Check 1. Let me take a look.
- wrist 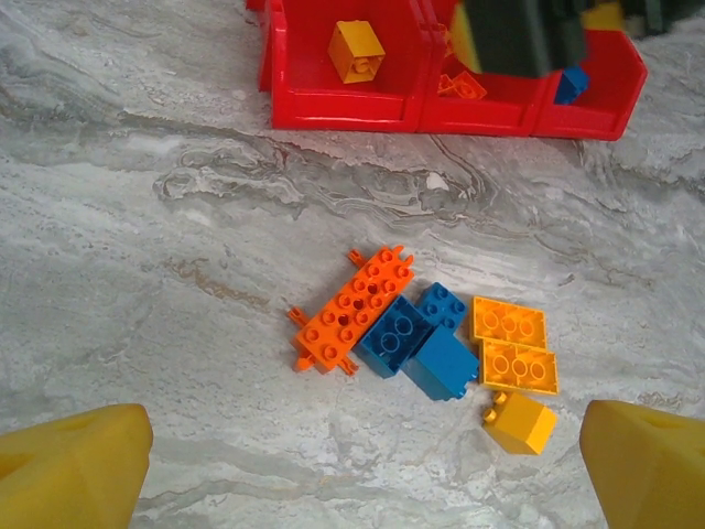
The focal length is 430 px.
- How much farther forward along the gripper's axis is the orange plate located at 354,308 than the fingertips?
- Approximately 18.3 cm.
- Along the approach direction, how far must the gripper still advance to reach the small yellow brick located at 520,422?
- 15.1 cm more.
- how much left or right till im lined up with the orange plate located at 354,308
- 0.5 cm left, roughly.
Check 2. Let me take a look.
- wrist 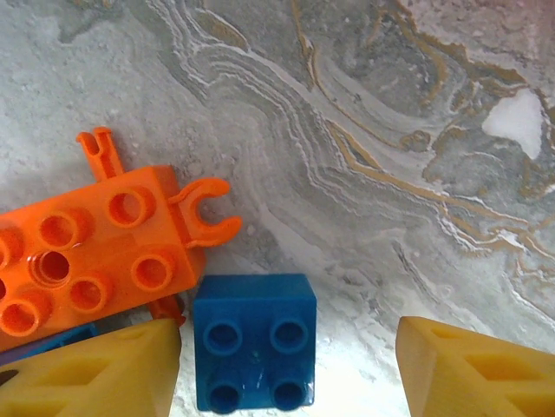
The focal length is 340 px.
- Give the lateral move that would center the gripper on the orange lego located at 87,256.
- It's 4.8 cm left.
